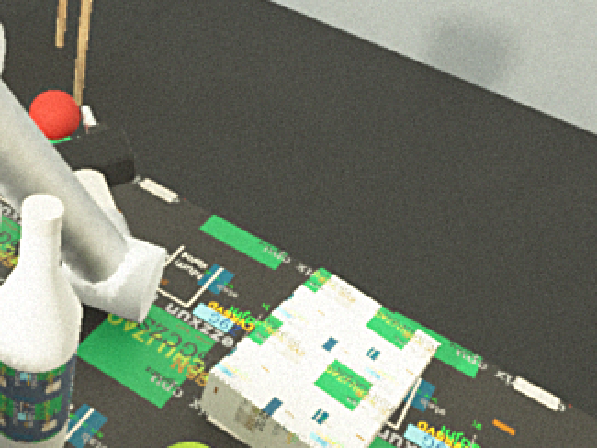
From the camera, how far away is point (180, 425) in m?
0.781

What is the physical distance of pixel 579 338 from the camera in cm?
214.8

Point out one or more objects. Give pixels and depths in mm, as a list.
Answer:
- box (318, 380): 798 mm

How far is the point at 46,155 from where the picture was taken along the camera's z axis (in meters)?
0.683

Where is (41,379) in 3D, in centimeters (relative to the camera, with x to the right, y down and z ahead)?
(-21.8, 13.2, 61.0)

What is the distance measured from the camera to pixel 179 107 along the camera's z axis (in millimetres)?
2494

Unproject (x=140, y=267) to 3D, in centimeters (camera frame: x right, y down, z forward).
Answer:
(-17.3, 4.7, 80.2)

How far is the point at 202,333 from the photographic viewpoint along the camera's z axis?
88.7cm

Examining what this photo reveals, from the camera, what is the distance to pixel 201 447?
69.1cm

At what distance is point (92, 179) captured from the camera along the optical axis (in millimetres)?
882

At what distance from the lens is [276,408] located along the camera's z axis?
755 mm
